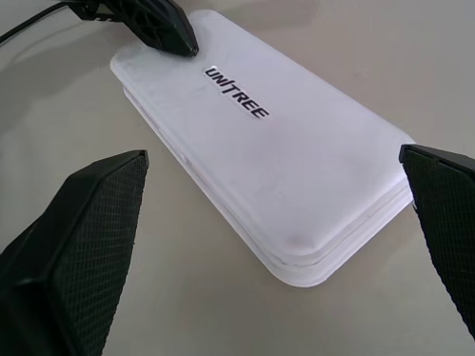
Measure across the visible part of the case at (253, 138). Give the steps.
Physical size ≈ 9.3 cm
Opposite edges: (198, 185), (323, 80)
Size in the image = √((323 − 198)² + (185 − 80)²) = 163 px
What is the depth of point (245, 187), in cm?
17.4
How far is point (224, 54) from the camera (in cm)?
25.2
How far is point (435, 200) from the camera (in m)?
0.085
